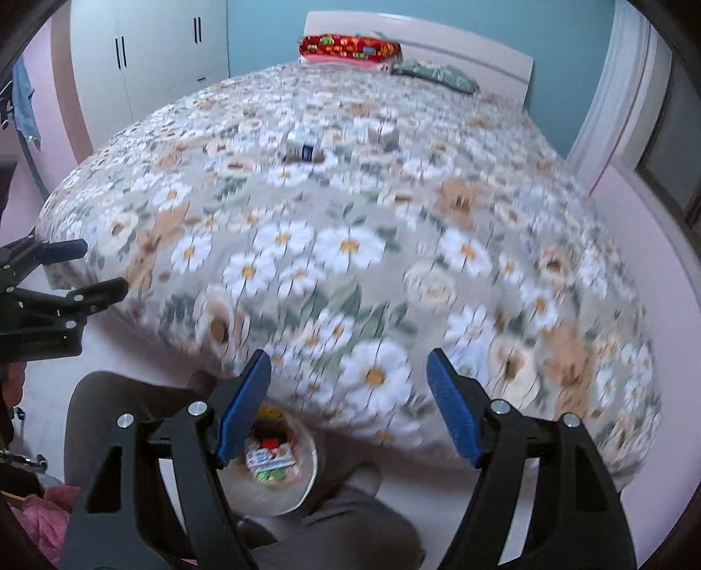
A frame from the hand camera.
How far is the spot at pixel (307, 307) from me, looking through this camera? Answer in a sentence.
Its depth is about 0.273 m.
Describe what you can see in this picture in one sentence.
A bedroom with a large bed under a floral cover, two small objects lying on it, a round white bin on the floor beside it, and black gripper fingers with blue pads in the foreground.
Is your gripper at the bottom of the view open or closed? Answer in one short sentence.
It is open.
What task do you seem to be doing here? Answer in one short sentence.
I seem to be clearing small items off a bed, probably into a bin.
Quick one: depth of the smaller white box at (386, 134)? Tell me briefly.
0.494 m or so.
At what distance from the camera does the round white bin at (272, 496) appear? Tell me briefly.
Maybe 0.505 m.
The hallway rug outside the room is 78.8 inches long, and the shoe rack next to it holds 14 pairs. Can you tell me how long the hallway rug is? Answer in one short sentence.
The hallway rug is 78.8 inches long.
